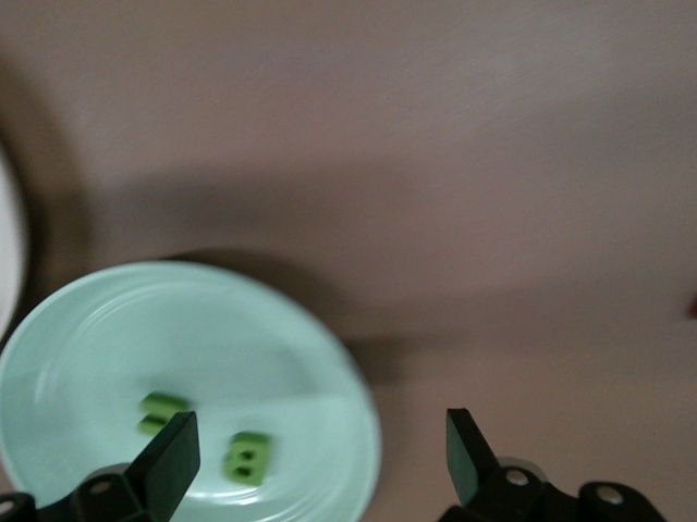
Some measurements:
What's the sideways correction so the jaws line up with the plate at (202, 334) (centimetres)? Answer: 6.6 left
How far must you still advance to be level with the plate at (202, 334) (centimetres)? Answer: 5.7
